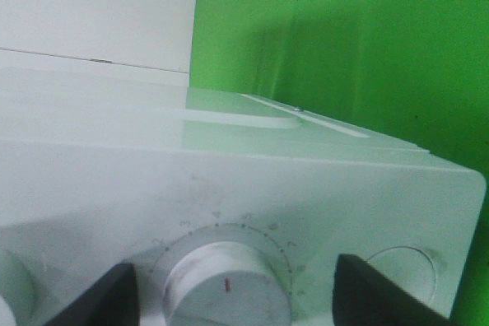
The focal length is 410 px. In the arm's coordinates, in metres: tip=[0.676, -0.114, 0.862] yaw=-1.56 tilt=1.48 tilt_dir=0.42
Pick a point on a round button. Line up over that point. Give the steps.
Round button: at (407, 272)
Going straight down, the gripper lands at: (226, 289)
Error right in the image ≈ -0.003 m
Error up in the image ≈ 0.018 m
Image right, in the arm's axes = (cos(yaw), sin(yaw)) = (cos(-1.56), sin(-1.56)) = (0.011, -1.000)
Image up, in the arm's axes = (-sin(yaw), cos(yaw)) = (1.000, 0.011)
Move = error right × image right + error up × image up = -0.003 × (0.011, -1.000) + 0.018 × (1.000, 0.011) = (0.018, 0.003) m
New position = tip + move = (0.676, -0.114) + (0.018, 0.003) = (0.694, -0.111) m
Distance to move = √(0.018² + 0.003²) = 0.018 m
Lined up to begin with (within 0.02 m)? 0.018 < 0.02, so yes
